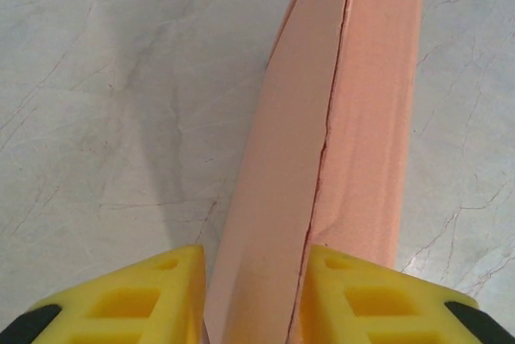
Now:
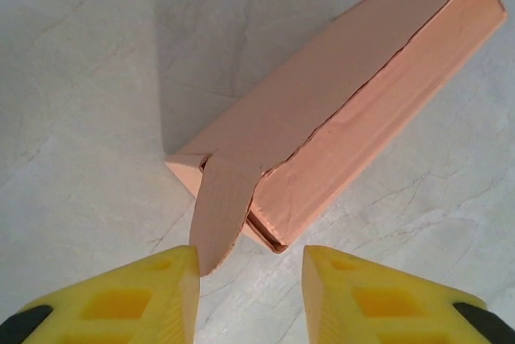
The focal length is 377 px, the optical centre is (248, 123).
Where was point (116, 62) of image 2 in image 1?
[41, 209]
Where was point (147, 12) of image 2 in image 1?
[66, 144]
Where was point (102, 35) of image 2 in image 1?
[21, 185]
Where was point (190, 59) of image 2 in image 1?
[124, 177]
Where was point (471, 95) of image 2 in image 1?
[475, 98]
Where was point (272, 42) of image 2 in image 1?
[212, 126]
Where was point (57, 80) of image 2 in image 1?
out of view
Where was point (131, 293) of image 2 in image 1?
on the gripper
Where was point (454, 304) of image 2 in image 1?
on the gripper
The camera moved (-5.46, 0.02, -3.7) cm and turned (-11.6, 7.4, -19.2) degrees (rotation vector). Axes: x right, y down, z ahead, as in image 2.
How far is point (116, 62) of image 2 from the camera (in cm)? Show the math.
Same point in image 1: (41, 209)
Lens distortion: small
Corrected for the turn = (41, 209) rotated by (11.6, -7.4, 19.2) degrees = (-31, 50)
Shift in x = -31 - 116 = -147 px
Pixels from centre = -31 - 248 = -279 px
Depth = (focal length * move right - pixels from centre * move ahead) / shift = (377 * (-5.46) - (-279) * (-3.7)) / (-147) = (-2058.42 - 1032.3) / (-147) = -3090.72 / (-147) = 21.0 cm
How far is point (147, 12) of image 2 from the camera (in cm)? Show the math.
Same point in image 1: (66, 144)
Lens distortion: small
Corrected for the turn = (66, 144) rotated by (11.6, -7.4, 19.2) degrees = (13, -9)
Shift in x = 13 - 147 = -134 px
Pixels from centre = 13 - 248 = -235 px
Depth = (focal length * move right - pixels from centre * move ahead) / shift = (377 * (-5.46) - (-235) * (-3.7)) / (-134) = (-2058.42 - 869.5) / (-134) = -2927.92 / (-134) = 21.9 cm
